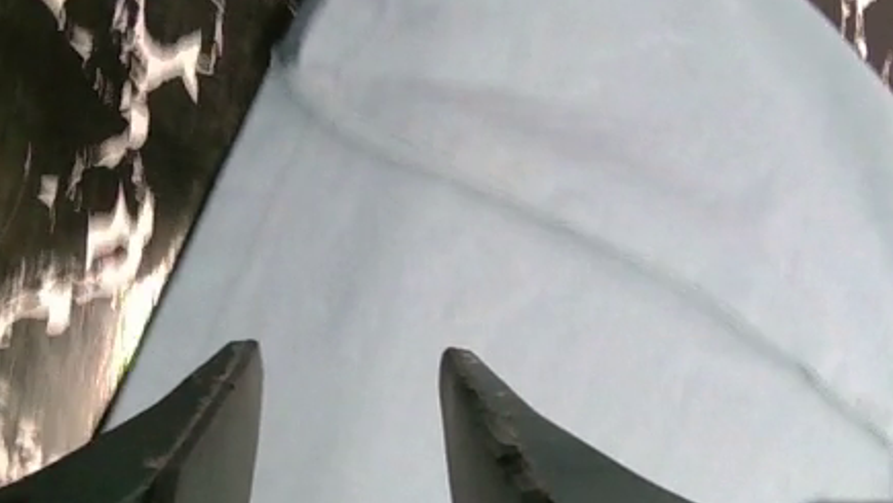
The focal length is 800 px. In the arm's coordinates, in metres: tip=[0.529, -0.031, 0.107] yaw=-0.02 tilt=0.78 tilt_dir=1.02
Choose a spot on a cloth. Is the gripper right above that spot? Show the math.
Cloth: pixel (555, 138)
Where the gripper would land: (213, 272)
Error right in the image ~ 0.114 m
Error up in the image ~ 0.036 m
Image right, in the arm's axes = (cos(yaw), sin(yaw)) = (cos(-0.02), sin(-0.02)) = (1.000, -0.020)
Image up, in the arm's axes = (-sin(yaw), cos(yaw)) = (0.020, 1.000)
Move = error right * image right + error up * image up = 0.114 * (1.000, -0.020) + 0.036 * (0.020, 1.000) = (0.115, 0.034) m
New position = tip + move = (0.529, -0.031) + (0.115, 0.034) = (0.644, 0.003) m
Distance to move = sqrt(0.115**2 + 0.034**2) = 0.120 m
Lined up (within 0.02 m)? 0.120 >= 0.02, so no
